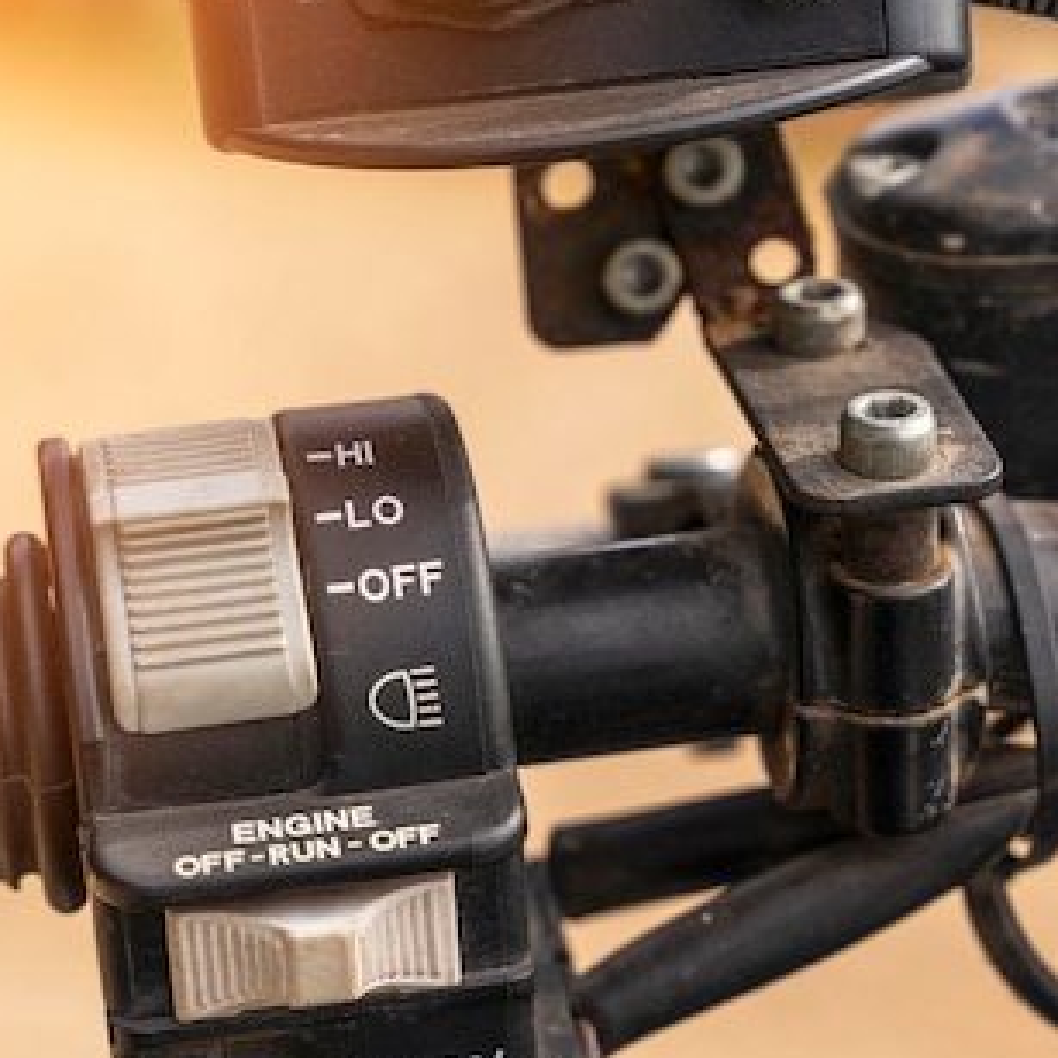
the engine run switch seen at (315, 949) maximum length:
3.3 cm
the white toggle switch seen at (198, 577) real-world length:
3.3 cm
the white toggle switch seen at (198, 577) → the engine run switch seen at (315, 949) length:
4.4 cm
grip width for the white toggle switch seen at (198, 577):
2.2 cm
